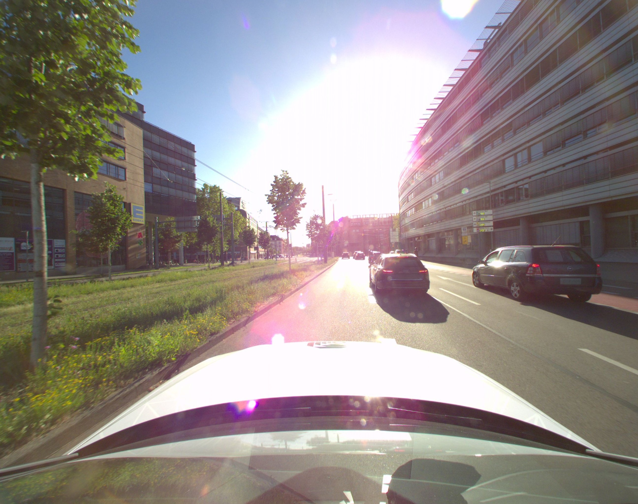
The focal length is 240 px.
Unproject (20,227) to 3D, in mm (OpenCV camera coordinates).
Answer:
(-32381, -2447, 25474)

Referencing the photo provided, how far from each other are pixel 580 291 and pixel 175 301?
456 inches

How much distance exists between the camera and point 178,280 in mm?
17454

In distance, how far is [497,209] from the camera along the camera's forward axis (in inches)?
1025

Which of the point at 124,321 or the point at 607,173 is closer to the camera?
the point at 124,321

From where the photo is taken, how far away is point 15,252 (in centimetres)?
2505

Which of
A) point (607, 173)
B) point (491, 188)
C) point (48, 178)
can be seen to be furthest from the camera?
point (491, 188)

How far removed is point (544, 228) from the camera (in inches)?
861

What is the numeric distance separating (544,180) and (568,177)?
2.02 metres

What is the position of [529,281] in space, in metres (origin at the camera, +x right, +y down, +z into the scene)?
(5.67, 0.84, 6.57)

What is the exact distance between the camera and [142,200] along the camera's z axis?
131 ft

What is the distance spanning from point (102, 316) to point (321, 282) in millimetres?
8407

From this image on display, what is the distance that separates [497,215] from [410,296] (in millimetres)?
24665

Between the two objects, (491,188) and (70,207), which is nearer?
(491,188)

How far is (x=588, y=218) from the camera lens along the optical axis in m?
18.2

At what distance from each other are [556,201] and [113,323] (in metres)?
28.1

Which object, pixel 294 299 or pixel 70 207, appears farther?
pixel 70 207

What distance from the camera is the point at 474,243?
32041 millimetres

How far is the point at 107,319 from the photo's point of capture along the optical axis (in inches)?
214

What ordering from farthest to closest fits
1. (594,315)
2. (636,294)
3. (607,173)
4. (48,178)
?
(607,173) > (636,294) > (594,315) > (48,178)

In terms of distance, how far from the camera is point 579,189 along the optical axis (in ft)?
58.3

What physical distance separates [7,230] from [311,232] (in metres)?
31.5

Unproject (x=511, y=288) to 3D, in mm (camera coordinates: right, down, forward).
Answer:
(5944, 1177, 7550)
